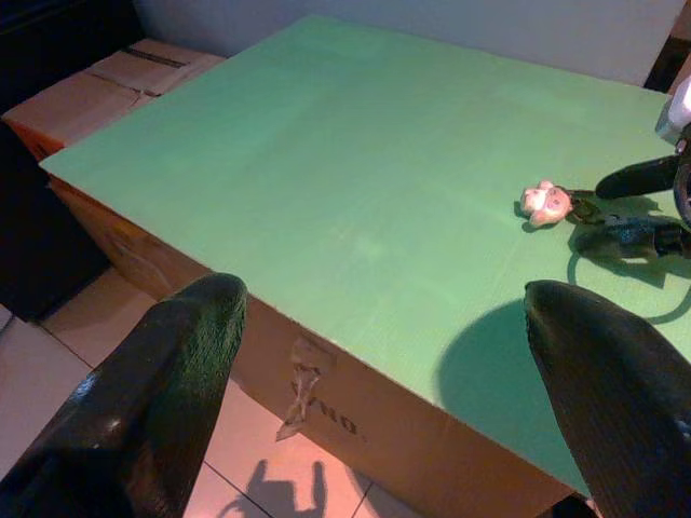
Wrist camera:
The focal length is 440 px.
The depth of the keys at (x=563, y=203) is 35 centimetres.
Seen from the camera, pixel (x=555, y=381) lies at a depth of 9 centimetres.
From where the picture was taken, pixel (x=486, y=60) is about 55 centimetres away.
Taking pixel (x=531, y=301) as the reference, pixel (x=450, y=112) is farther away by 38 centimetres.
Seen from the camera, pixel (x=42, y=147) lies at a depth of 71 centimetres.
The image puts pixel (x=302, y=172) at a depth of 42 centimetres.
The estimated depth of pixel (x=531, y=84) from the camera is 51 centimetres.
